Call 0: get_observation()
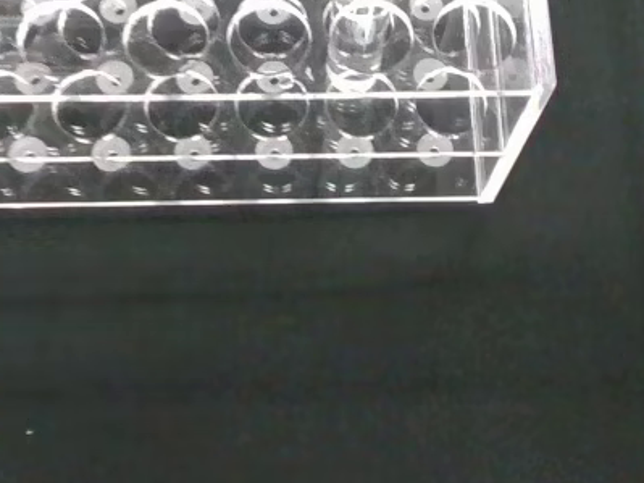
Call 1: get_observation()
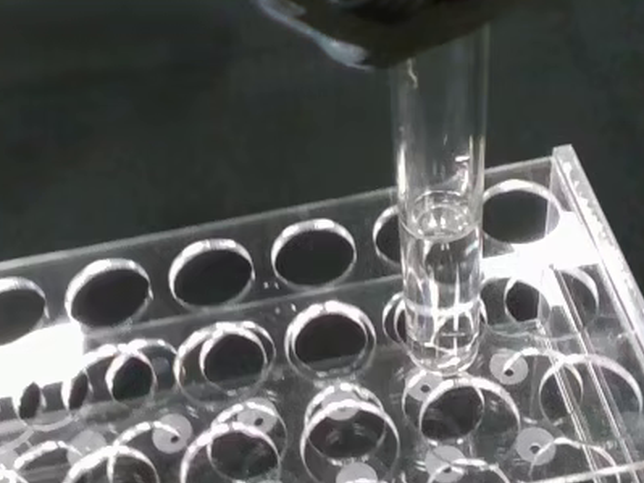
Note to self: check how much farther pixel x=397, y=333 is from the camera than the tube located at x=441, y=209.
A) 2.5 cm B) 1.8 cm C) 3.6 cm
C) 3.6 cm
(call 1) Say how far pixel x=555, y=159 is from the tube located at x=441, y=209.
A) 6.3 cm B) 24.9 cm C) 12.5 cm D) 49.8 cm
A) 6.3 cm
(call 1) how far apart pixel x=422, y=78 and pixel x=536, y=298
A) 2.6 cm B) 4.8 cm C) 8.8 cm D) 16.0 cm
C) 8.8 cm
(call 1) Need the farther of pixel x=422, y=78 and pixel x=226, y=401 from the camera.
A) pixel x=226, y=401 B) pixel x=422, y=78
A) pixel x=226, y=401
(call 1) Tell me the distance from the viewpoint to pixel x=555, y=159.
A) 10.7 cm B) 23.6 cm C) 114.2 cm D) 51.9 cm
B) 23.6 cm
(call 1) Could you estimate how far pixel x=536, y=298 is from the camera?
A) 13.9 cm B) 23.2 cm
B) 23.2 cm
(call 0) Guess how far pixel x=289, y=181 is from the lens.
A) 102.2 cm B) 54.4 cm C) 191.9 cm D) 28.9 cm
D) 28.9 cm
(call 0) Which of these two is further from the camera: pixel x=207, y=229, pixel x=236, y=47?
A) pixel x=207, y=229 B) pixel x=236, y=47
A) pixel x=207, y=229
